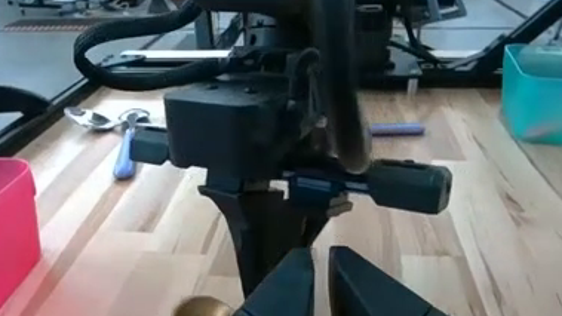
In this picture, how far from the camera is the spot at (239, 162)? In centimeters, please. ~19.9 cm
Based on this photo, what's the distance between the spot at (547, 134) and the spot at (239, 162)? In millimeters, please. ~373 mm
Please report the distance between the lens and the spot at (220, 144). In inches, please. ~7.8 in
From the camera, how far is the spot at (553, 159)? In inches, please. ~17.0 in
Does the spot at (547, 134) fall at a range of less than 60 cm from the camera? Yes
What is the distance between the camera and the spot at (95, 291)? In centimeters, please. ~29.2 cm
